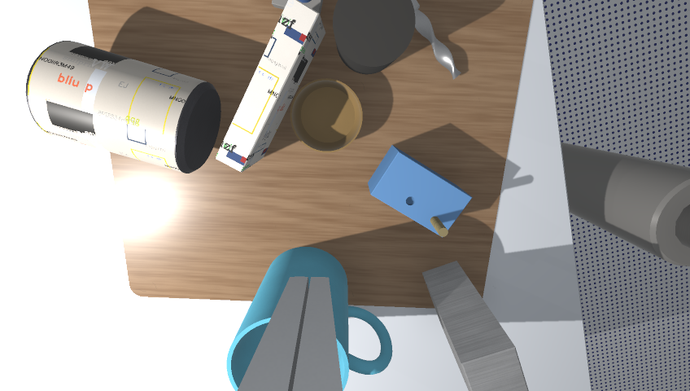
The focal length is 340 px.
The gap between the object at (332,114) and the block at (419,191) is 3.3 centimetres.
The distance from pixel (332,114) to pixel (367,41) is 8.8 centimetres.
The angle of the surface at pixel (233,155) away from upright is 90°.
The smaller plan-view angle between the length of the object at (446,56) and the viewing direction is 40°.
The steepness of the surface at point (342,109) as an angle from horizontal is 0°.
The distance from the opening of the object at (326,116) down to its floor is 2.3 centimetres.
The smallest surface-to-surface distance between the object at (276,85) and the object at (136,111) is 2.2 centimetres.
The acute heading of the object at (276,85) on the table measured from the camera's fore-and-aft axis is 28°.
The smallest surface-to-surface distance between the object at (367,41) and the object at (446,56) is 0.9 centimetres.
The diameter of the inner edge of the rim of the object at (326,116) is 5.7 centimetres.
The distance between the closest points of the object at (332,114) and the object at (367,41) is 1.4 centimetres.
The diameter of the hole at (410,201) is 0.8 centimetres.
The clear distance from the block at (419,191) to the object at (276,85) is 9.6 centimetres.
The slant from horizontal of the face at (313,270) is 89°.
